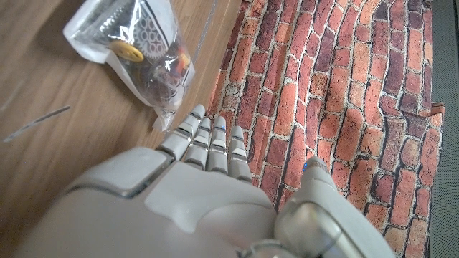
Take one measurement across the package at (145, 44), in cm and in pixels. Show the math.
Physical size: about 7.3 cm
Opposite edges: (117, 73), (174, 15)
Apparent size = sqrt((174 - 117)^2 + (73 - 15)^2) = 81 px
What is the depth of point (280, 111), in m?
0.552
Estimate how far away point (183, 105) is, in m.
0.346
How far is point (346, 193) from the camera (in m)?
0.574
